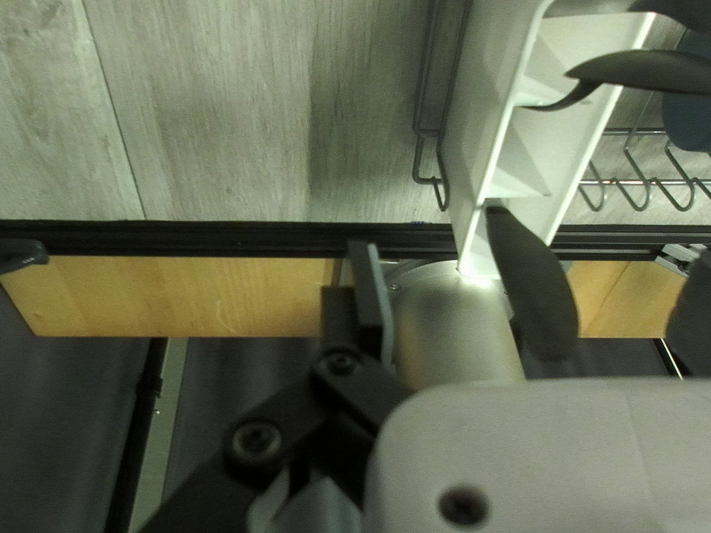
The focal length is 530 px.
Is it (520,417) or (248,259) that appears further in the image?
(248,259)

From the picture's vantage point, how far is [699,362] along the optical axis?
0.481 ft

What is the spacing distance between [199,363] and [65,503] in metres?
0.20

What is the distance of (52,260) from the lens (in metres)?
0.42

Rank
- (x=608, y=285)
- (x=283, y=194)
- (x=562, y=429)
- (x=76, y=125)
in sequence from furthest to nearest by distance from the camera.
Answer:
(x=608, y=285) → (x=283, y=194) → (x=76, y=125) → (x=562, y=429)

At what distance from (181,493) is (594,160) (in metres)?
0.37

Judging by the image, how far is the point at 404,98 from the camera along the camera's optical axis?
335mm

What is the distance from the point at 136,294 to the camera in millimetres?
459

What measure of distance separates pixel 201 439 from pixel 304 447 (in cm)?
57.2

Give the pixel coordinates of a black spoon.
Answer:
(665, 73)

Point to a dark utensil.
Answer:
(534, 286)

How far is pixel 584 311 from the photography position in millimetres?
505

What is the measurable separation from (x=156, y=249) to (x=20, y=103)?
0.14 m

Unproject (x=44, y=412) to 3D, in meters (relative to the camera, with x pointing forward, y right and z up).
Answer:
(0.509, -0.311, -0.146)

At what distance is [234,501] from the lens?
8.7 centimetres

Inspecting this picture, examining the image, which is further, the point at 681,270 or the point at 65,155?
the point at 681,270

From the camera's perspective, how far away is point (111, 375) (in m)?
0.61

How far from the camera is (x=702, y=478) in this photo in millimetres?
71

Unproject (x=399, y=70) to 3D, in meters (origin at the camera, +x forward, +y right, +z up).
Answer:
(0.321, 0.025, 0.117)
